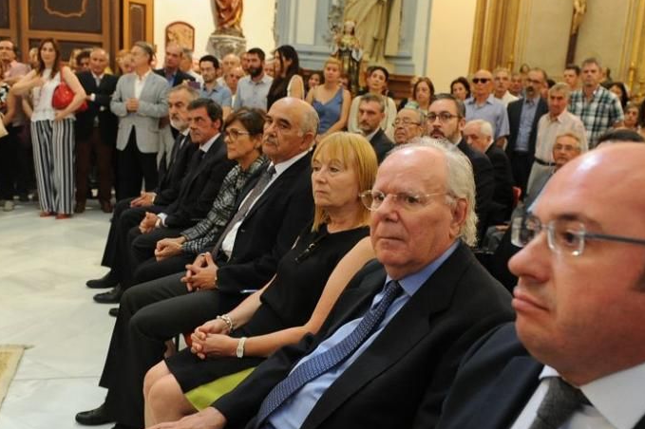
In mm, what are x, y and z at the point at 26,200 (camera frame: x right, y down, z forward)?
(-3124, -143, 7589)

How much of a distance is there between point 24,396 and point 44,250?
269cm

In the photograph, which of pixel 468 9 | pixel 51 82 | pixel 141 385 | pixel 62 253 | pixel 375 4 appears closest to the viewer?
pixel 141 385

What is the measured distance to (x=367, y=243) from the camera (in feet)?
7.28

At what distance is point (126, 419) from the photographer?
9.17 feet

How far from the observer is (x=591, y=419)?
3.32 feet

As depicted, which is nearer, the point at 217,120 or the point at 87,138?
the point at 217,120

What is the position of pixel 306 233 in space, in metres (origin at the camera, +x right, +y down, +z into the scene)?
(-0.06, 0.07, 2.68)

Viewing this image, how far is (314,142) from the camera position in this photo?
3417 mm

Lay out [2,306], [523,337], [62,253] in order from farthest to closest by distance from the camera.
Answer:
1. [62,253]
2. [2,306]
3. [523,337]

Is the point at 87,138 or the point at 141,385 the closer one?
the point at 141,385

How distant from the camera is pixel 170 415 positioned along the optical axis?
87.8 inches

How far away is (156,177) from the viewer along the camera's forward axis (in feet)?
22.7

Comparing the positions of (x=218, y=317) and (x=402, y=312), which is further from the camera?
(x=218, y=317)

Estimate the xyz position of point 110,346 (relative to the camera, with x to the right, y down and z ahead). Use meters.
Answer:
(-0.89, 0.56, 3.01)

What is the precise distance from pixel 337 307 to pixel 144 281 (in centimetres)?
191

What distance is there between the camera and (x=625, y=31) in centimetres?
1026

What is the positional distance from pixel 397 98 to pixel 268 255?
6791mm

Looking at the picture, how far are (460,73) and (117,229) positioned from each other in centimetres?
742

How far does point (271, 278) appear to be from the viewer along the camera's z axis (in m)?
2.96

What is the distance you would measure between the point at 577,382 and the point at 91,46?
1160cm

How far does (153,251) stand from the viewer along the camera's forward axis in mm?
4089

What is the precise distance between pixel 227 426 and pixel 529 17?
985cm
